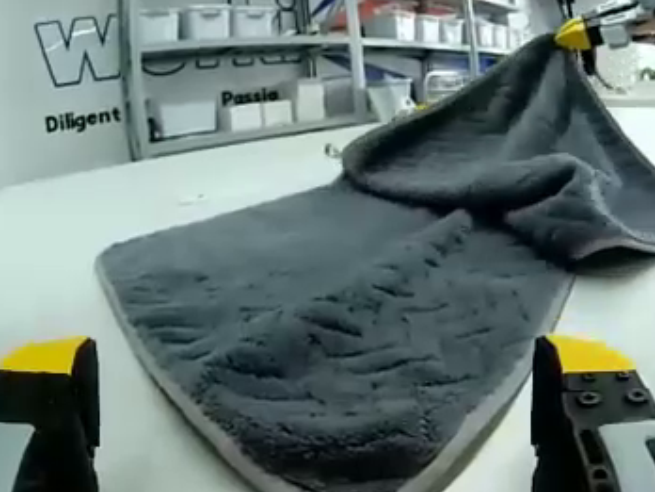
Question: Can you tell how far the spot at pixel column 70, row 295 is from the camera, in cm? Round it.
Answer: 25

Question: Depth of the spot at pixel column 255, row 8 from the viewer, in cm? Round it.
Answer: 221

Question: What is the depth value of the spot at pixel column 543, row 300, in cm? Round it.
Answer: 20

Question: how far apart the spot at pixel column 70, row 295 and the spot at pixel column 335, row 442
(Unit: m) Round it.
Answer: 0.23

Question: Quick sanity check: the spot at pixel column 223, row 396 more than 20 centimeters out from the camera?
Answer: no

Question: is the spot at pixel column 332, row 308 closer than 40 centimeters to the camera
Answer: yes

